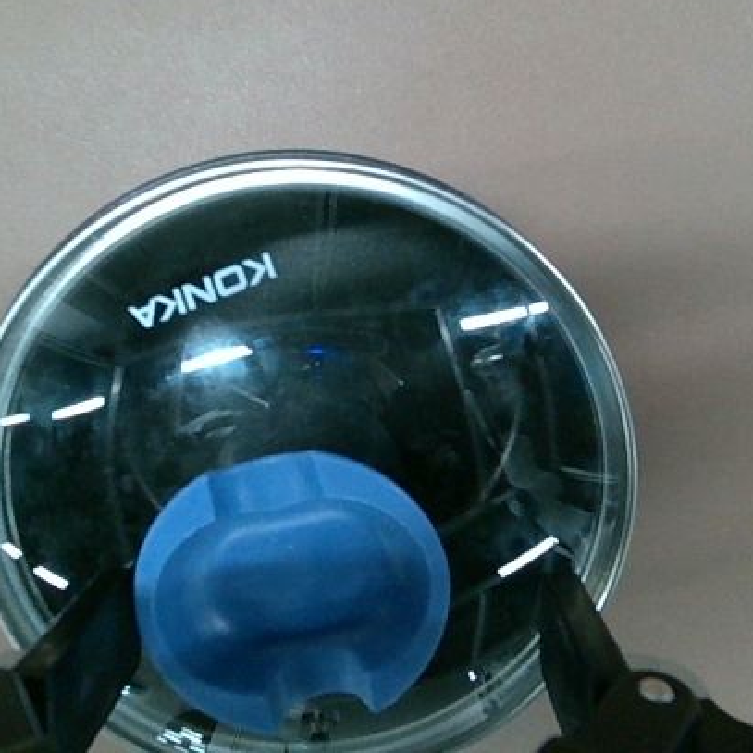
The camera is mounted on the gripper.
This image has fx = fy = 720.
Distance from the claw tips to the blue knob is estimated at 0.03 m.
